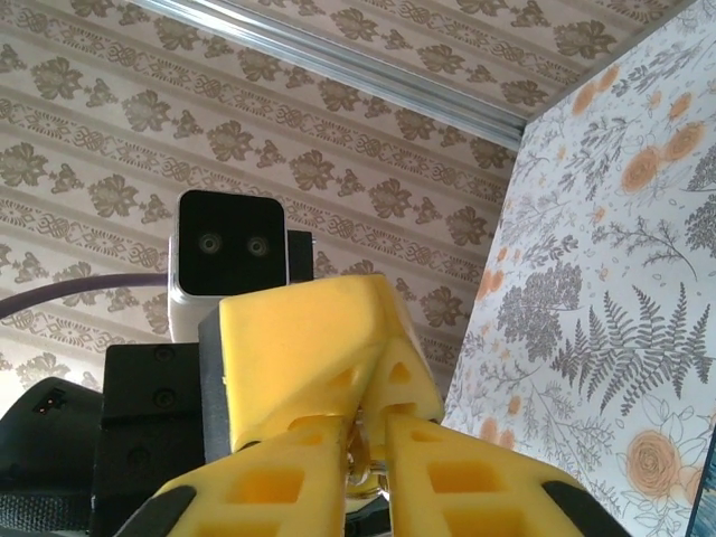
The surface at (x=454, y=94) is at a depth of 71.1 cm.
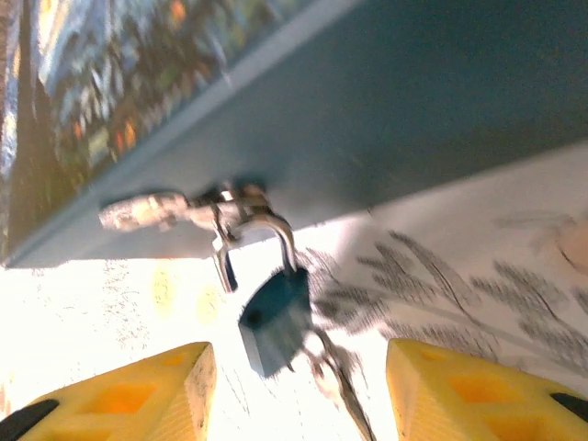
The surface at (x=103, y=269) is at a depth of 25.1 cm.
